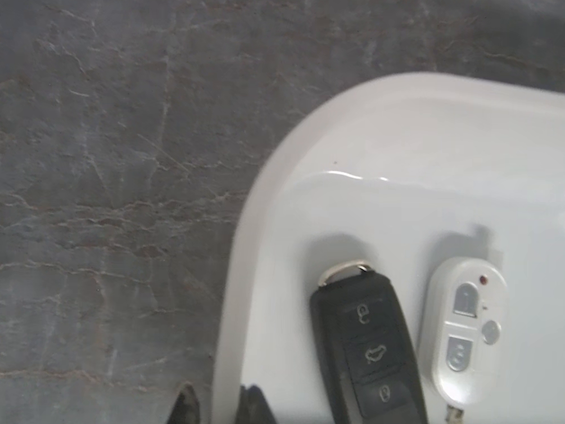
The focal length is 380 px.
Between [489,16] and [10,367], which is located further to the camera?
[489,16]

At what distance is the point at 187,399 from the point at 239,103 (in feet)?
0.345

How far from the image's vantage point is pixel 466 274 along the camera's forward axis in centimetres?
16.6

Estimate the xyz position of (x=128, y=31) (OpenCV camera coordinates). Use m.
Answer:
(-0.062, -0.068, 0.139)

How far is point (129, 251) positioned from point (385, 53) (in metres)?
0.134

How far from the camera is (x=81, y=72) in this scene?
0.134m

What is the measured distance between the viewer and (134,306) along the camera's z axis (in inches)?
5.52

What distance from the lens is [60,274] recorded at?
13.2cm

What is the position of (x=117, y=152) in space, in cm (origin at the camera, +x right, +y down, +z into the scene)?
(-6.5, -2.2, 13.8)

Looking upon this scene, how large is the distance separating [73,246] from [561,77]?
0.748ft

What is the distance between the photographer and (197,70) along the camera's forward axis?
147 mm

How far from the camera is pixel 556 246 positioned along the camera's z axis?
181mm

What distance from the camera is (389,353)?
0.491ft

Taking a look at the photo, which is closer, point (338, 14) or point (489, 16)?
point (338, 14)

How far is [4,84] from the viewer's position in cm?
12.5

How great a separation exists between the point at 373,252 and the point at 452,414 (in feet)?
0.225

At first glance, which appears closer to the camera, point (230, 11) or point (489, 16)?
point (230, 11)

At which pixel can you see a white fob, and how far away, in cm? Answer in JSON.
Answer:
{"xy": [461, 333], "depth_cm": 16.4}
